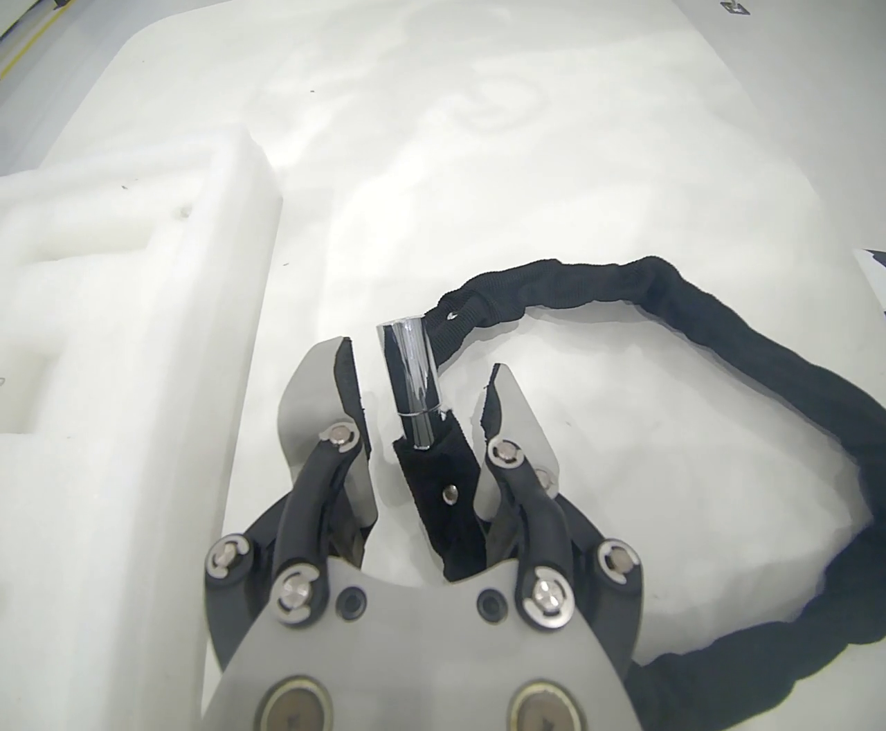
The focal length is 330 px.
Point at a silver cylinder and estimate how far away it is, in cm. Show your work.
Location: (407, 351)
Edge pixels: (400, 320), (430, 447)
Span in pixels = √((430 − 400)² + (447 − 320)²) = 130 px
Real span ≈ 4.5 cm
Depth = focal length × real span / span in pixels = 330 × 4.5 / 130 = 11.4 cm
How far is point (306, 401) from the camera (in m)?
0.092
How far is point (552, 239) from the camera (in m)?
0.187
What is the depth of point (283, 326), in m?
0.180
